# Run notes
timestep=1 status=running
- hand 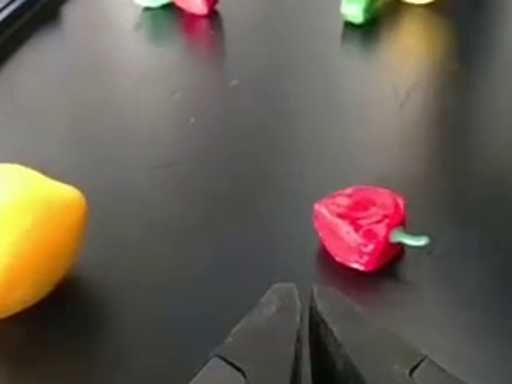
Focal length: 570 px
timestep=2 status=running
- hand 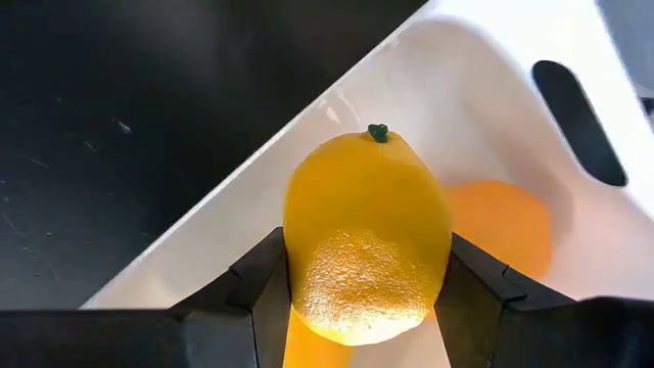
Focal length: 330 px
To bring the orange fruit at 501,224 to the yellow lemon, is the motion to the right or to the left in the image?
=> Left
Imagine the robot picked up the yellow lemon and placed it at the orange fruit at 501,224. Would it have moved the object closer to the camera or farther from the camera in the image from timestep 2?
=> Farther
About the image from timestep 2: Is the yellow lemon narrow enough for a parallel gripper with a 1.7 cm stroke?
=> No
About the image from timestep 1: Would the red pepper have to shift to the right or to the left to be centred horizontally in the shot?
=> Left
